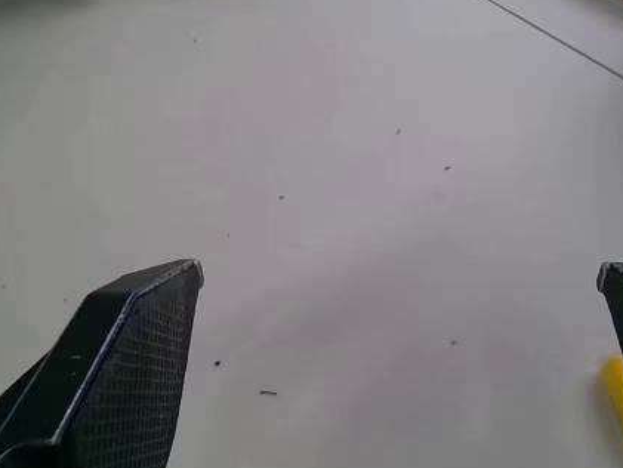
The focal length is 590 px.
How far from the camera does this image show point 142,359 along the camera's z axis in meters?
0.075

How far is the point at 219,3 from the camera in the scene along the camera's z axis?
0.337 metres

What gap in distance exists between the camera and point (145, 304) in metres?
0.077

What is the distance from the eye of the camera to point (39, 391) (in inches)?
2.47

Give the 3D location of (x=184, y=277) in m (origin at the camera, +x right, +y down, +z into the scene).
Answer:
(-0.020, 0.007, 0.094)

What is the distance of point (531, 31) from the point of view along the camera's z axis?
31.9 centimetres

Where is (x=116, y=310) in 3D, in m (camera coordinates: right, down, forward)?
(-0.025, 0.010, 0.074)

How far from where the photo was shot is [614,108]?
0.284 metres

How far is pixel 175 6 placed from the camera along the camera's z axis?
1.093 ft

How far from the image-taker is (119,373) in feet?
0.226

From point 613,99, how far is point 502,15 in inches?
3.16

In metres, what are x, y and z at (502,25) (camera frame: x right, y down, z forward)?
(0.105, -0.114, 0.322)

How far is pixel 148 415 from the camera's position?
75mm

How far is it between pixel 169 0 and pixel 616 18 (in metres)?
0.252
